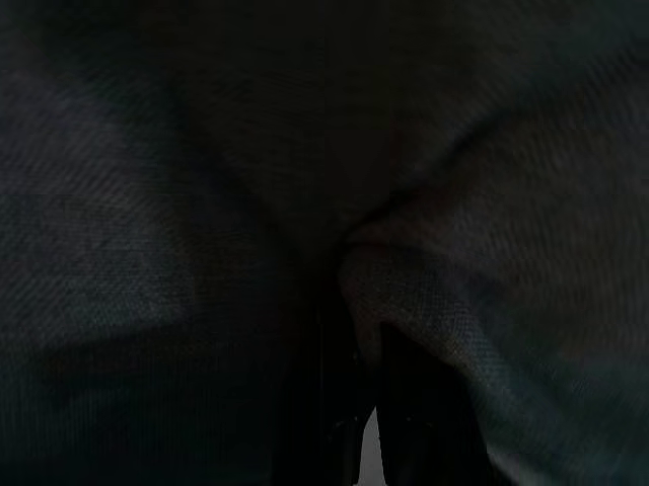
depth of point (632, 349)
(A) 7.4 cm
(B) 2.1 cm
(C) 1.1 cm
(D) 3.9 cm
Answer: (A)
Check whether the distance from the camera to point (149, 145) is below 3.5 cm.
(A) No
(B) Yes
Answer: (A)
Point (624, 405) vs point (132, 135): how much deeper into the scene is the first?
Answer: 2.1 cm.
